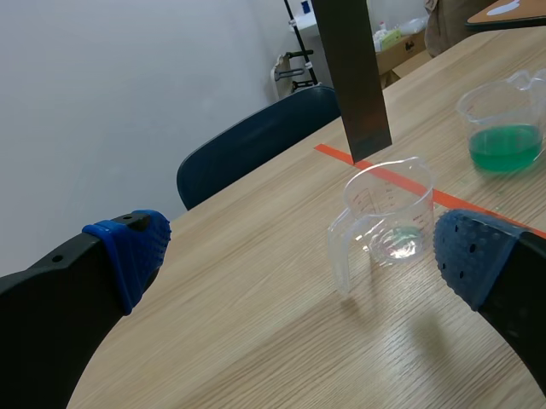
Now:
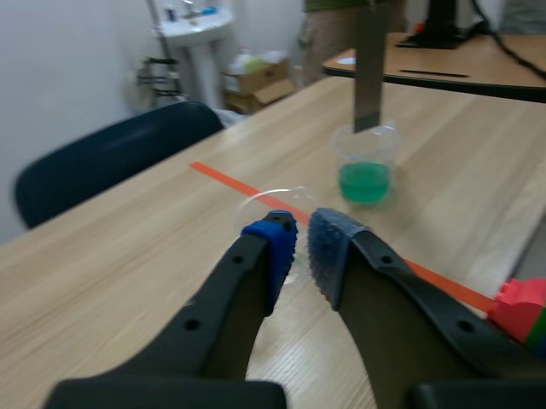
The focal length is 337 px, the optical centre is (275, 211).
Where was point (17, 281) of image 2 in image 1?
[180, 248]
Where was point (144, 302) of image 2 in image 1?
[269, 268]
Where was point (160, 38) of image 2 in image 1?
[296, 32]
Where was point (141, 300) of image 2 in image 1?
[266, 267]
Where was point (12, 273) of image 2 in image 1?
[177, 242]
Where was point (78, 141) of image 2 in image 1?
[223, 134]
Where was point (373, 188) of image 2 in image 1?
[514, 155]
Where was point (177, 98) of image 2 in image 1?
[313, 87]
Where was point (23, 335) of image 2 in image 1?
[183, 288]
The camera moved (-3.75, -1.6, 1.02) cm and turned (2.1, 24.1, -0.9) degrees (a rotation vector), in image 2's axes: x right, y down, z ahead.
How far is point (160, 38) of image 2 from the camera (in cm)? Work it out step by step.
Same point in image 1: (296, 32)
Lens distortion: small
Corrected for the turn = (296, 32) rotated by (-2.1, -24.1, 0.9) degrees = (153, 36)
Parallax in x = 153 - 160 = -7 px, too small to triangulate
Estimated depth ~ 192.4 cm
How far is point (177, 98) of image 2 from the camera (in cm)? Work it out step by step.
Same point in image 1: (313, 87)
Lens distortion: small
Corrected for the turn = (313, 87) rotated by (-2.1, -24.1, 0.9) degrees = (170, 96)
Parallax in x = 170 - 177 = -7 px, too small to triangulate
Estimated depth ~ 204.0 cm
